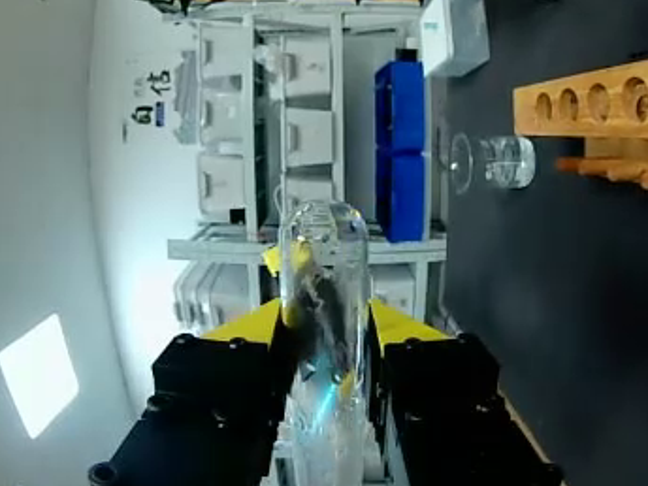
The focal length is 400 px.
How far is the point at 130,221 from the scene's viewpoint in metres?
2.49

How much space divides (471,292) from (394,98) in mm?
1291

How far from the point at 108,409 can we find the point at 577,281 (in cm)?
326.7

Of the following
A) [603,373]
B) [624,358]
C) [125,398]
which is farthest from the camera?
[125,398]

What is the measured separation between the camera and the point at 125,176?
2.40m

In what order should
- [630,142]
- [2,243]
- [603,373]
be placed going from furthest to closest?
[2,243]
[603,373]
[630,142]

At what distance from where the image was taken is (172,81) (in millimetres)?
2223

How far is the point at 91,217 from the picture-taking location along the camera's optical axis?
2.48 meters

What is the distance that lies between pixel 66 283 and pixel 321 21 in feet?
7.41

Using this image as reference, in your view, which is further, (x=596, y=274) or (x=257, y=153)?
(x=257, y=153)

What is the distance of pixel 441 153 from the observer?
83.94 inches

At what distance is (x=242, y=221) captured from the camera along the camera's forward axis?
2.19 m

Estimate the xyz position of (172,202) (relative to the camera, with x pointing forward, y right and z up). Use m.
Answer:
(2.441, -0.981, 0.234)

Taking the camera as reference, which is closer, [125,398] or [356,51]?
[356,51]

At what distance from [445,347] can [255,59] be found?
1.84m

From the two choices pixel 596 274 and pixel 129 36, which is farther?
pixel 129 36

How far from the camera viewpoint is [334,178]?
1809mm

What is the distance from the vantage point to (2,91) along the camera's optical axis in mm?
1434

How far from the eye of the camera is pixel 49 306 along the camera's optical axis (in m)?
2.01

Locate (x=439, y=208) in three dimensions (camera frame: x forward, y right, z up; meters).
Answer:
(2.219, 0.665, 0.187)

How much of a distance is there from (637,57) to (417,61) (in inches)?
67.14

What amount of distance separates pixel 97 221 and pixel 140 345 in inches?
39.11

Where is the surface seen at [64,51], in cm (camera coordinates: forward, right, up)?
(189.6, -165.6, 110.2)
